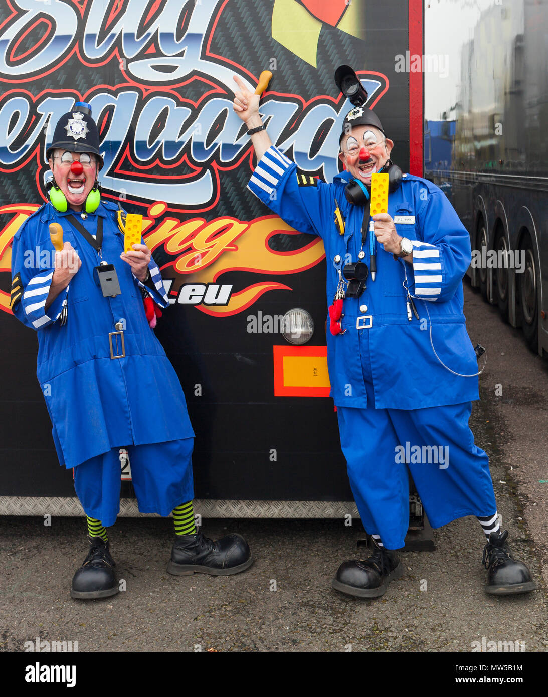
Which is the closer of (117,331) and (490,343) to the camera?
(117,331)

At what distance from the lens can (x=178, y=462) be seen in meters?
3.53

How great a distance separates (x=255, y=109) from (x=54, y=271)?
125cm

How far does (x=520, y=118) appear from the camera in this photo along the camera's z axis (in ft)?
23.8

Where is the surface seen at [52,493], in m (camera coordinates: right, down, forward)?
(-1.25, 0.82, 3.95)

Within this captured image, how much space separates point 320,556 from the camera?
388 cm

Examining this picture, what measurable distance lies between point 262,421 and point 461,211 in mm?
8746

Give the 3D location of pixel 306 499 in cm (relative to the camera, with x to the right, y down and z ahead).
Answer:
(17, 82, 382)

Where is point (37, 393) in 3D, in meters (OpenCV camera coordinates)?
(-1.30, 0.25, 3.85)

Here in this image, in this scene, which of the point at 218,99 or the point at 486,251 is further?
the point at 486,251

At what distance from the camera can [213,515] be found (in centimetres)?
390

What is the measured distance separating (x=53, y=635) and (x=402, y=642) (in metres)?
1.58

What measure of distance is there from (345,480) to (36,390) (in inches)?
69.1

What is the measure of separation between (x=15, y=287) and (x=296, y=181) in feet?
4.70

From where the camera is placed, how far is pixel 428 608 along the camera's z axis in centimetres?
333

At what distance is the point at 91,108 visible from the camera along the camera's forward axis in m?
3.57

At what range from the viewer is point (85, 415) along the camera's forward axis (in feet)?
11.0

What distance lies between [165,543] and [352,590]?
4.03 feet

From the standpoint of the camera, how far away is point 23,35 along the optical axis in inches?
142

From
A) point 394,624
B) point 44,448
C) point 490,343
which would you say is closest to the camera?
point 394,624

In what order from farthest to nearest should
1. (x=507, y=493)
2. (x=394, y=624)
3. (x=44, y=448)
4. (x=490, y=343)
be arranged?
(x=490, y=343) → (x=507, y=493) → (x=44, y=448) → (x=394, y=624)

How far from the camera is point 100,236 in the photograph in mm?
3406

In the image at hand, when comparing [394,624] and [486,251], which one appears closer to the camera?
[394,624]
